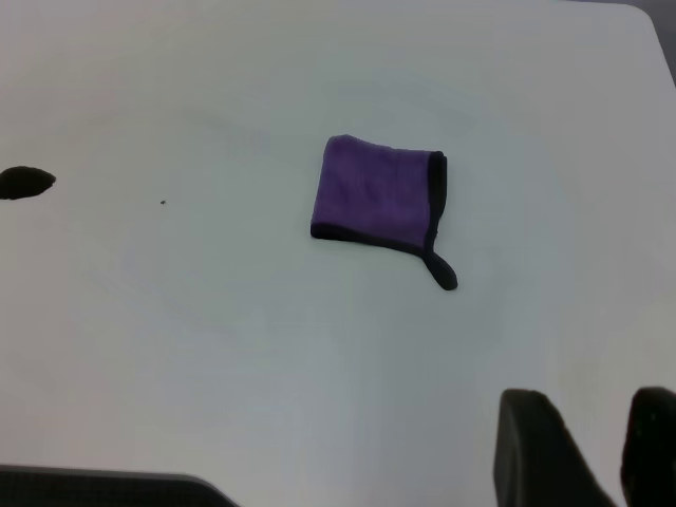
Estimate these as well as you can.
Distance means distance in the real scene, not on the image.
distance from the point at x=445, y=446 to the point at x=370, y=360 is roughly 3.3 in
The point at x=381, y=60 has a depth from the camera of 27.9 in.
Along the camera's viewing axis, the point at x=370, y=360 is 19.8 in out.
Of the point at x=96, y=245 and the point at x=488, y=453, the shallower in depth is the point at x=488, y=453.
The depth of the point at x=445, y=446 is 18.4 in.
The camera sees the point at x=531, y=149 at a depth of 25.0 in.
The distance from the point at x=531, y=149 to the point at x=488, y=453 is 12.3 in.
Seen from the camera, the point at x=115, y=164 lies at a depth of 24.3 in.
